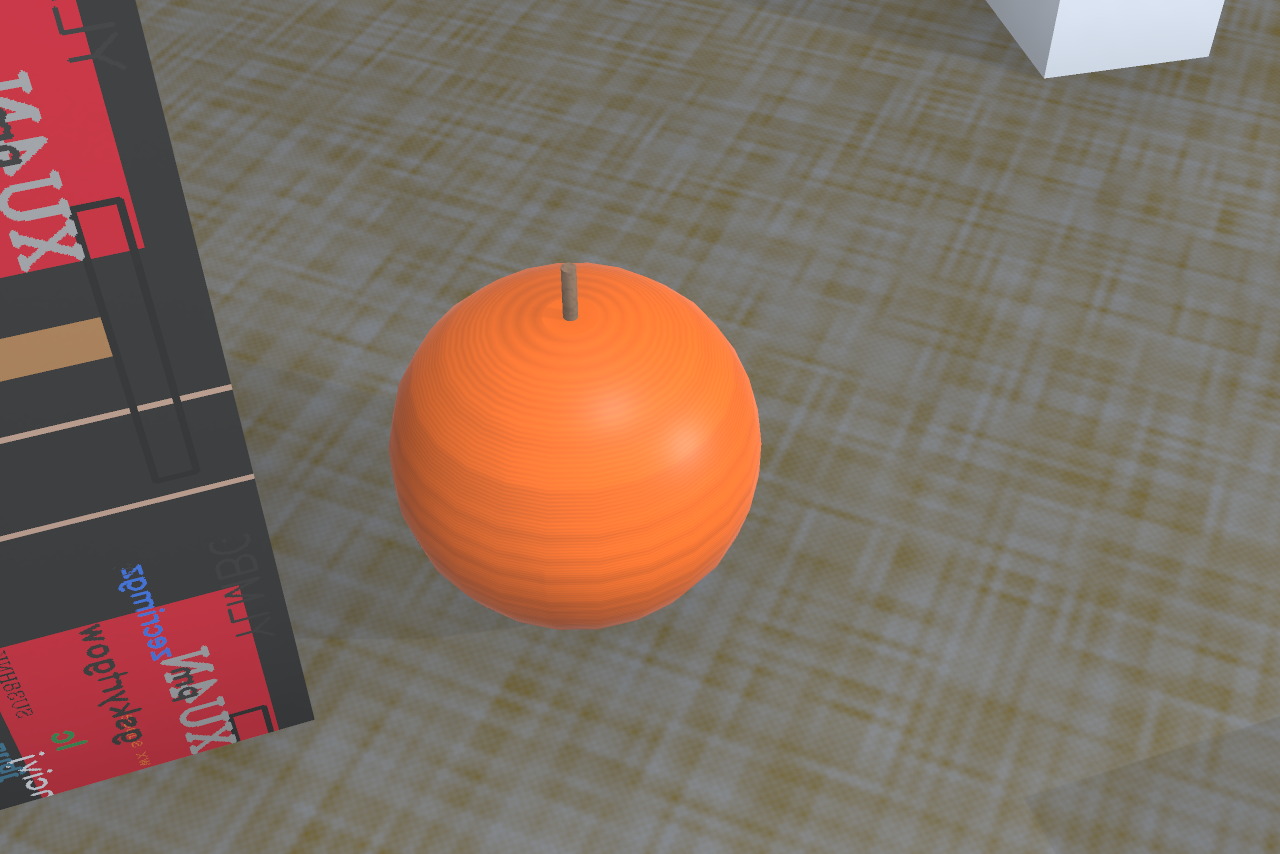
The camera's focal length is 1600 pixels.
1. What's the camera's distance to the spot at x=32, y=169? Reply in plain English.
Looks like 18.7 cm.
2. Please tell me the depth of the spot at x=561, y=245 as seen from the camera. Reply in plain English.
Close to 36.9 cm.
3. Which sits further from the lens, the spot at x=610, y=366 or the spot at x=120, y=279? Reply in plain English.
It would be the spot at x=610, y=366.
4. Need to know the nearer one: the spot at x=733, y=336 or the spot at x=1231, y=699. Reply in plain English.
Closer: the spot at x=1231, y=699
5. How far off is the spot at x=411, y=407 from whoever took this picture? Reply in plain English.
Somewhere near 26.4 cm.
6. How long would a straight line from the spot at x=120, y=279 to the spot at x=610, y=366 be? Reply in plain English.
That's roughly 8.1 cm.
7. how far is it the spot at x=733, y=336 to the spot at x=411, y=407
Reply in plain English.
About 10.2 cm apart.
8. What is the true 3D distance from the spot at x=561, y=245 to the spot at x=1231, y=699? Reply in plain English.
approx 17.5 cm
